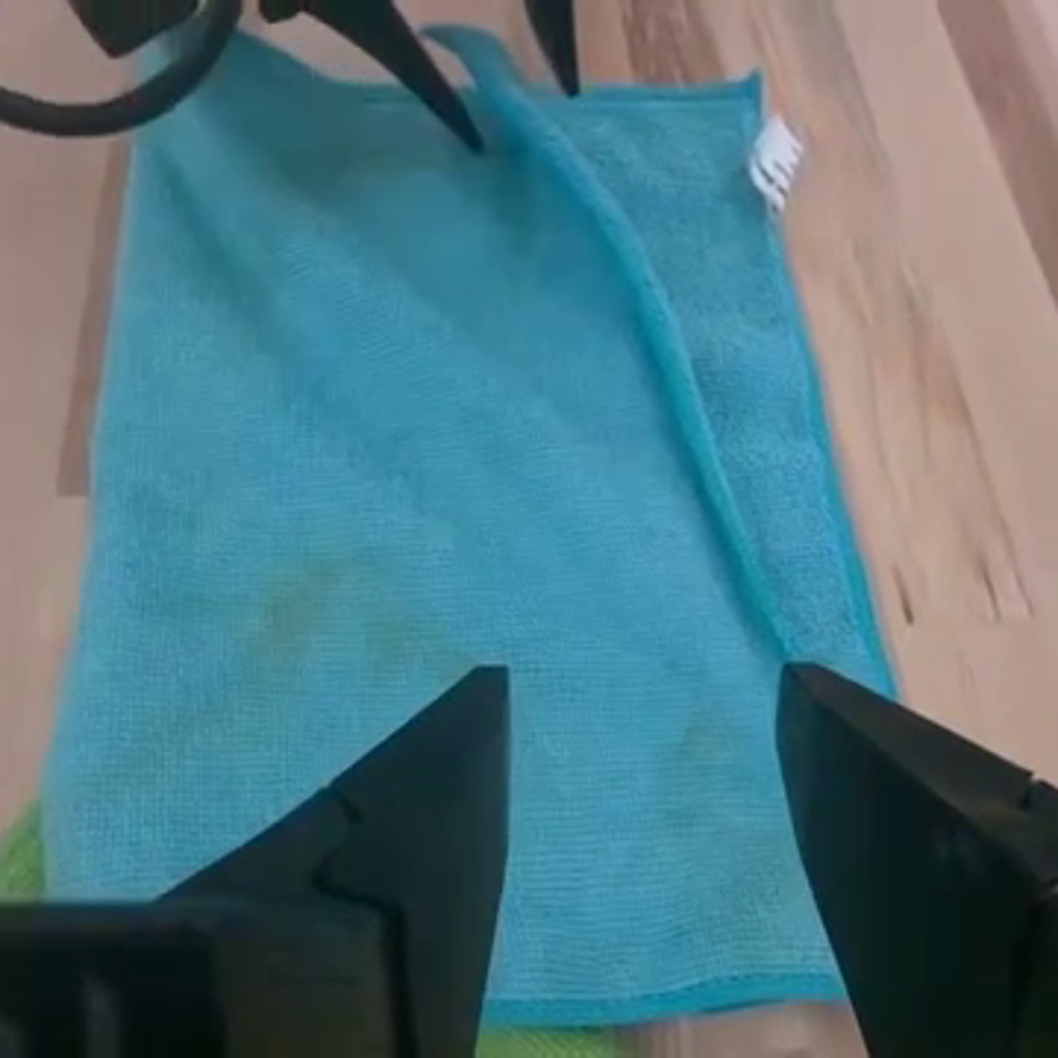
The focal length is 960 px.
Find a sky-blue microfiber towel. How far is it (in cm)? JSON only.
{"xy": [462, 454], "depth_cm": 26.5}
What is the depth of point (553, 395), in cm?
27.6
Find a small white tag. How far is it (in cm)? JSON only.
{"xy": [774, 160], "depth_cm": 32.7}
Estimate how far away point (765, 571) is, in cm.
26.0
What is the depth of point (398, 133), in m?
0.31
